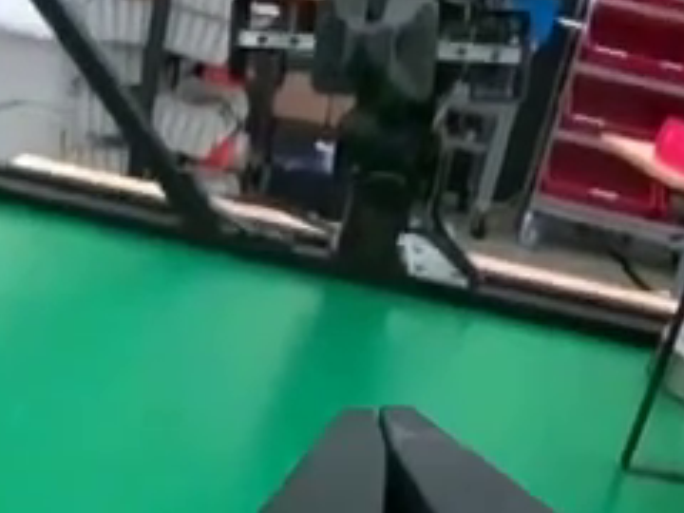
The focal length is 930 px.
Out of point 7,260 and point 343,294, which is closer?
point 7,260

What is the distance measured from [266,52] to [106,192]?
28.4 cm

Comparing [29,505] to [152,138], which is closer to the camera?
[29,505]

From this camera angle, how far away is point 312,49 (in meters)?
0.57

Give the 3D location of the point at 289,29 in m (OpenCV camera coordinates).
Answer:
(-0.033, -0.139, 0.577)

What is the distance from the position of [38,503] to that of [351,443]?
0.32m

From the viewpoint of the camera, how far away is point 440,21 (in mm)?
571

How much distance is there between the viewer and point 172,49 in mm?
2886

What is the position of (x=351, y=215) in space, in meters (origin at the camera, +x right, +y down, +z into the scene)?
(0.007, -0.033, 0.754)

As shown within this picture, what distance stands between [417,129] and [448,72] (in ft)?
0.50

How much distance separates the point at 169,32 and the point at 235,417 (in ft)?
8.29

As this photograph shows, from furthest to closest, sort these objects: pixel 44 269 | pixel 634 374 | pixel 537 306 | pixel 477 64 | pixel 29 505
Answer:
1. pixel 537 306
2. pixel 634 374
3. pixel 44 269
4. pixel 477 64
5. pixel 29 505

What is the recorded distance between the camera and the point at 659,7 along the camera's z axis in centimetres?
449.1

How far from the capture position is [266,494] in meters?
0.42

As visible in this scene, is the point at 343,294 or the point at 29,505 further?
the point at 343,294

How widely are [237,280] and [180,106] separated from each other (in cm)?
254.6

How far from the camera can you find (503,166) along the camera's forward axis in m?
4.75

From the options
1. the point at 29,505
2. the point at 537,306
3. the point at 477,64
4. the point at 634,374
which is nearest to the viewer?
the point at 29,505

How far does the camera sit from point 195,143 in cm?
318.3

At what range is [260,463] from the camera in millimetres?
450

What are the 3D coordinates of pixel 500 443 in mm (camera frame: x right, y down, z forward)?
(90, 107, 535)

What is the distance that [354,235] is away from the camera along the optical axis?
2.484 ft

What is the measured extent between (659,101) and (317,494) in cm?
486.5
